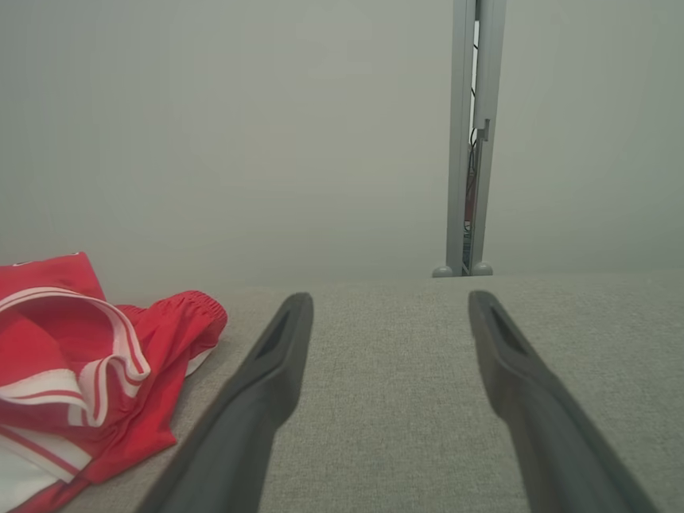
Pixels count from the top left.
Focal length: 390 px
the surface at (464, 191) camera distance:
65.9 cm
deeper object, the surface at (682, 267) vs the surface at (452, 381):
the surface at (682, 267)
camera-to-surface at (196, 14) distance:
59.2 cm
